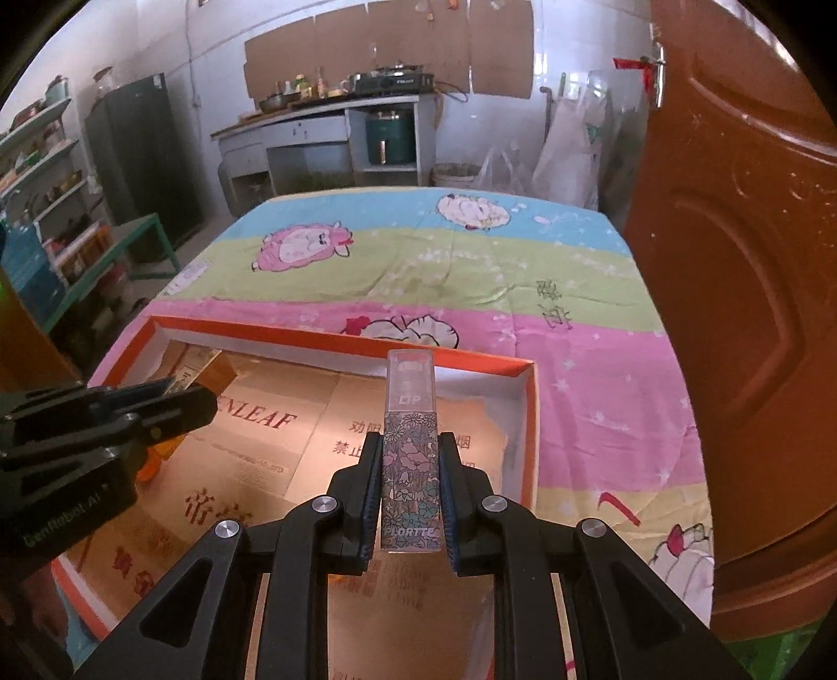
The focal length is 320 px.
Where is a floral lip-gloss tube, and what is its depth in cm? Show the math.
Position in the image: (409, 450)
Opposite edges: (384, 451), (438, 451)
Span in the image = 438 - 384 = 54 px
True span: about 1.9 cm
Distance from the camera = focal length * true span / span in the image = 320 * 1.9 / 54 = 11.3 cm
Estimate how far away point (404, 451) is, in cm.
10.9
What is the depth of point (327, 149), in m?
1.525
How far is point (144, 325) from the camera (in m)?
0.204
